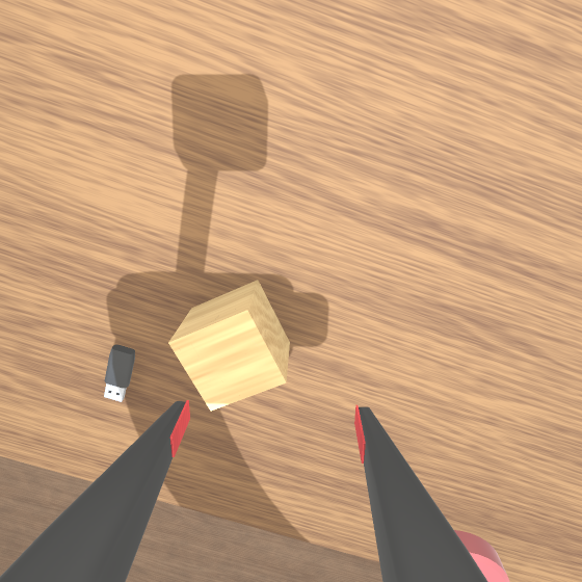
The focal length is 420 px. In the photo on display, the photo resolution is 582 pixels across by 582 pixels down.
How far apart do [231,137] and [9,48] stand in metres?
0.12

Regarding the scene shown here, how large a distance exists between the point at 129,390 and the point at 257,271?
12.2 cm

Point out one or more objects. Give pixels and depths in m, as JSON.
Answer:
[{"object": "plug", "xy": [118, 372], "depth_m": 0.265}, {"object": "block", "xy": [233, 346], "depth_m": 0.212}]

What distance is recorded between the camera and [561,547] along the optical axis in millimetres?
313

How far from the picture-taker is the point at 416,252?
0.780 feet

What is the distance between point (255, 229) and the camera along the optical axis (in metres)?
0.24

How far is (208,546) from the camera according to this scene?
5.218ft

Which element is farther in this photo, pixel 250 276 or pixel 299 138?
pixel 250 276

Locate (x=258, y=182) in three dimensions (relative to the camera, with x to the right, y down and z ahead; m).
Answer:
(-0.018, -0.059, 0.227)

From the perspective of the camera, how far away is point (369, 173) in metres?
0.22

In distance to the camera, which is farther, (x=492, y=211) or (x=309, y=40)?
(x=492, y=211)

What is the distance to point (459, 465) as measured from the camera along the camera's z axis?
29.0 cm

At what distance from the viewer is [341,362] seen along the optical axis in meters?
0.27

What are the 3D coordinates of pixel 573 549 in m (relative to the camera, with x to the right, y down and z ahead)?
(0.212, 0.194, 0.313)

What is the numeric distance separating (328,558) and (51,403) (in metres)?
1.64

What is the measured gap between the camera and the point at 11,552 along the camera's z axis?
5.393 ft

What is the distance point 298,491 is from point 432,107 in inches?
10.39

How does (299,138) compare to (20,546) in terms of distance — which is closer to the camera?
(299,138)
